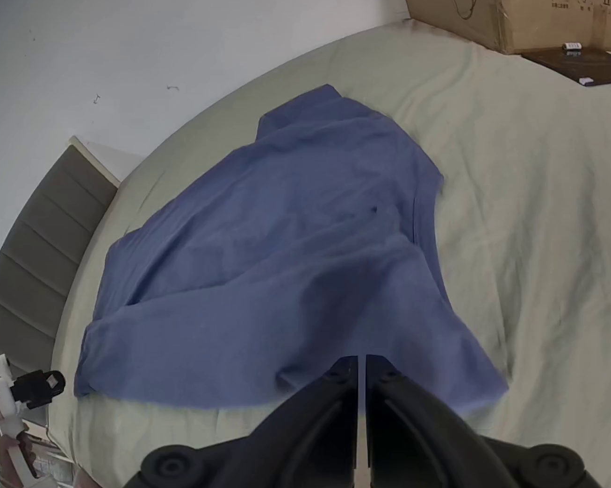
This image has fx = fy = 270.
**How far into the scene is the surface at (x=150, y=174), counting from the camera in cm?**
79 cm

**distance camera the surface at (x=420, y=268)
Give it in cm.**
17 cm

**I'm trying to figure out if the surface at (x=235, y=189) or the surface at (x=533, y=112) is closer to the camera. Which?**
the surface at (x=533, y=112)

